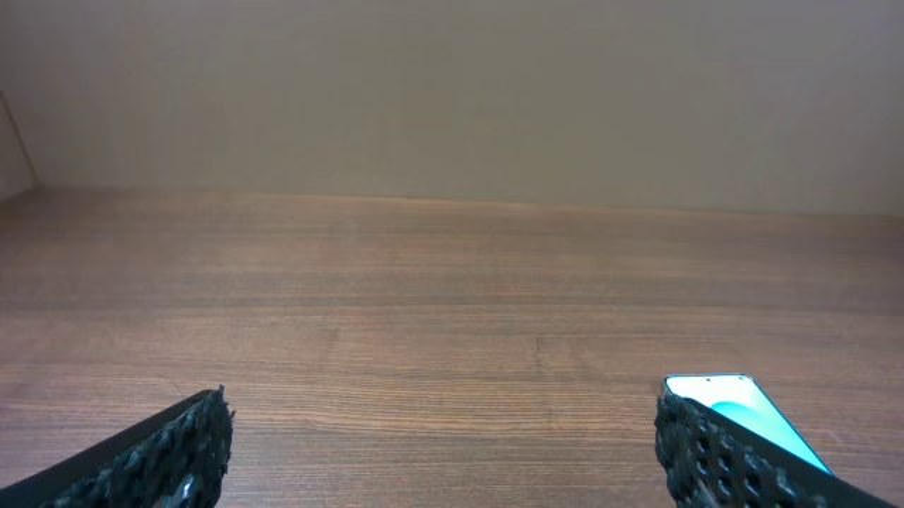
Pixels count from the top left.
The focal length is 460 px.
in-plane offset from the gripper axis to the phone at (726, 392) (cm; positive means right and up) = 20, -16
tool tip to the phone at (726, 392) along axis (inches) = 7
